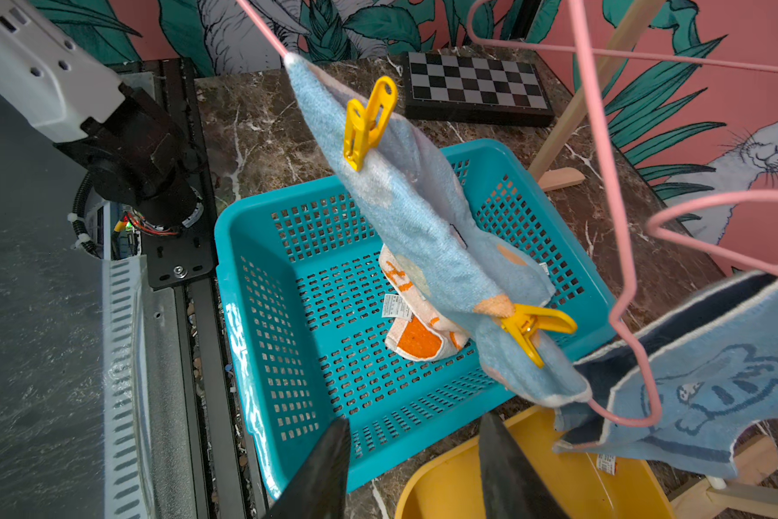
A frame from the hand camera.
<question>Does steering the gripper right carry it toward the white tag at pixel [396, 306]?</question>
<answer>No.</answer>
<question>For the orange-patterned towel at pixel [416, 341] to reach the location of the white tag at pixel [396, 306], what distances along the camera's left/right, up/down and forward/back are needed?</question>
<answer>2 centimeters left, then 4 centimeters up, then 1 centimeter forward.</answer>
